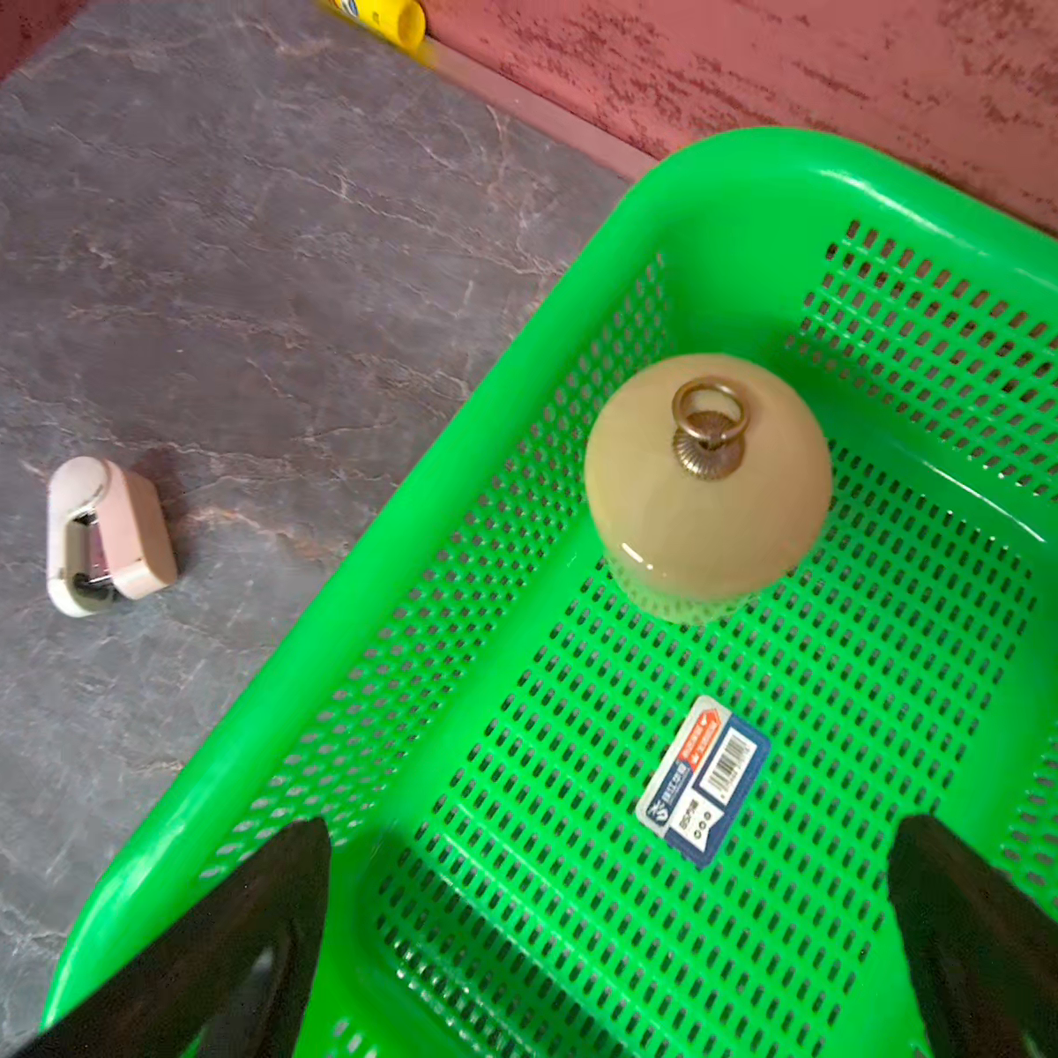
- Estimate the beige round ceramic tea canister seen at (707,446)'s real width, not how big it looks in the image. I need it in centimeters.
- That'd be about 8.0 centimeters.
